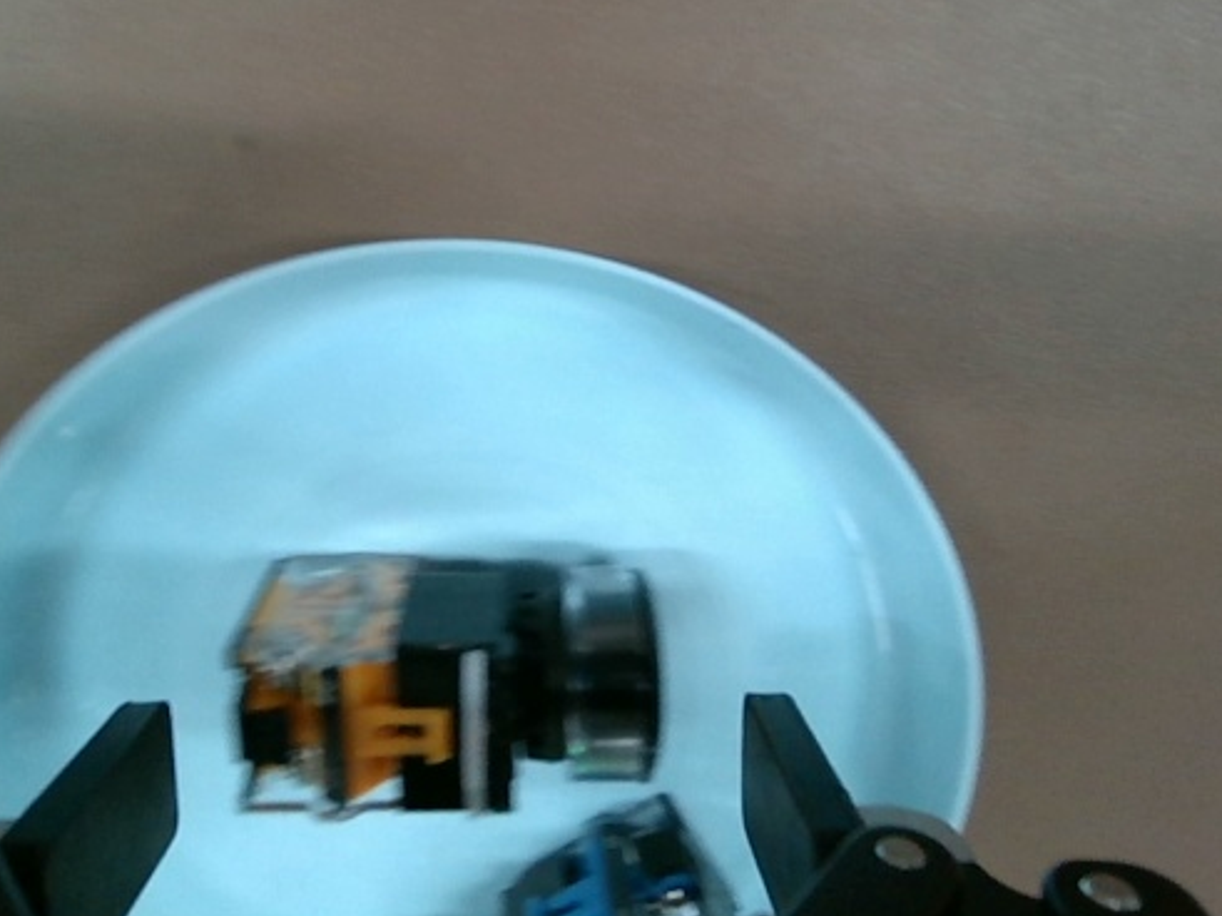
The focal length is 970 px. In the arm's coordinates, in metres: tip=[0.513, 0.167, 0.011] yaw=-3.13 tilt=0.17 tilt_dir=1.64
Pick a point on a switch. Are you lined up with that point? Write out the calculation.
Switch: at (429, 683)
Where the gripper would land: (464, 716)
Gap right in the image ≈ -0.004 m
Gap up in the image ≈ 0.017 m
Image right, in the arm's axes = (cos(yaw), sin(yaw)) = (cos(-3.13), sin(-3.13)) = (-1.000, -0.012)
Image up, in the arm's axes = (-sin(yaw), cos(yaw)) = (0.012, -1.000)
Move = gap right × image right + gap up × image up = -0.004 × (-1.000, -0.012) + 0.017 × (0.012, -1.000) = (0.004, -0.017) m
Goal = tip + move = (0.513, 0.167) + (0.004, -0.017) = (0.517, 0.150) m
Length of the move = √(0.004² + (-0.017)²) = 0.017 m
Lined up (within 0.02 m)? 0.017 < 0.02, so yes
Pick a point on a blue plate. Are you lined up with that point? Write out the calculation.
Blue plate: at (469, 367)
Where the gripper would land: (464, 716)
Gap right in the image ≈ 0.002 m
Gap up in the image ≈ 0.056 m
Image right, in the arm's axes = (cos(yaw), sin(yaw)) = (cos(-3.13), sin(-3.13)) = (-1.000, -0.012)
Image up, in the arm's axes = (-sin(yaw), cos(yaw)) = (0.012, -1.000)
Move = gap right × image right + gap up × image up = 0.002 × (-1.000, -0.012) + 0.056 × (0.012, -1.000) = (-0.001, -0.056) m
Goal = tip + move = (0.513, 0.167) + (-0.001, -0.056) = (0.512, 0.111) m
Length of the move = √((-0.001)² + (-0.056)²) = 0.056 m
Lined up (within 0.02 m)? 0.056 ≥ 0.02, so no
